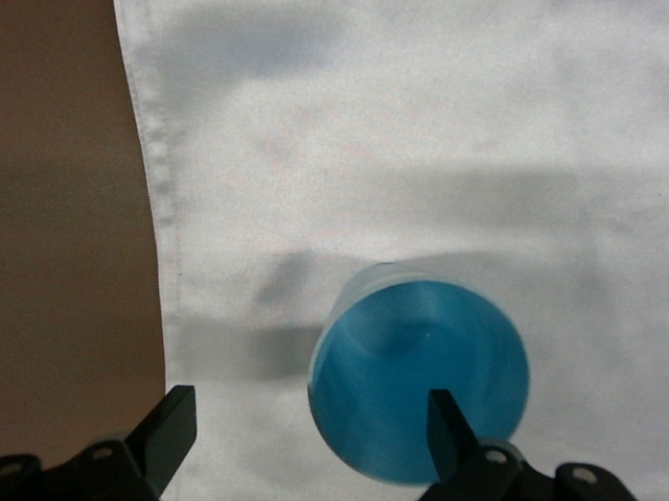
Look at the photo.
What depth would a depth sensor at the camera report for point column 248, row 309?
21.7 centimeters
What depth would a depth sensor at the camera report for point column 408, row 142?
20.4 centimeters
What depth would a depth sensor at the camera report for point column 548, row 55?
19.7 centimeters
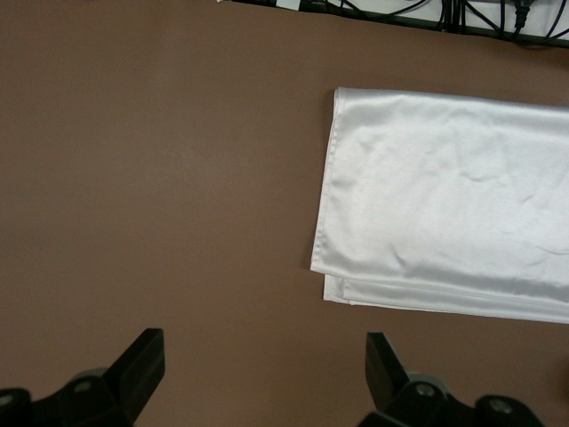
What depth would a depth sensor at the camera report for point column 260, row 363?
59.9 centimeters
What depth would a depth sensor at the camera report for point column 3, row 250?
59.9 centimeters
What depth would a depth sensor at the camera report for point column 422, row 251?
57.7 centimeters
